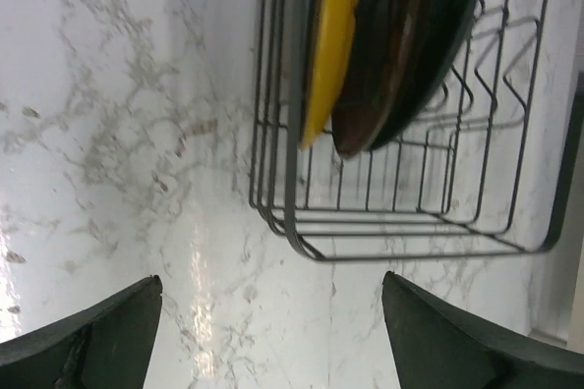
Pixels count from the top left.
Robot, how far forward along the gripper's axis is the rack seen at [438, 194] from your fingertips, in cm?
around 20.7 cm
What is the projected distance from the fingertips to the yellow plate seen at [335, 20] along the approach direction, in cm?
around 9.7 cm
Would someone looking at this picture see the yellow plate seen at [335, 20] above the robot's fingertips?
yes
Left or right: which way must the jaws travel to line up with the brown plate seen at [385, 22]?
right
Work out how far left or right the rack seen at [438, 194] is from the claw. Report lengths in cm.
17.2 cm right
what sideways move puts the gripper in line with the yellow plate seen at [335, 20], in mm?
28 mm right
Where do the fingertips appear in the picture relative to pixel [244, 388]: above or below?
above
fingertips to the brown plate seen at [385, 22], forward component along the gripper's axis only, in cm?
around 12.4 cm
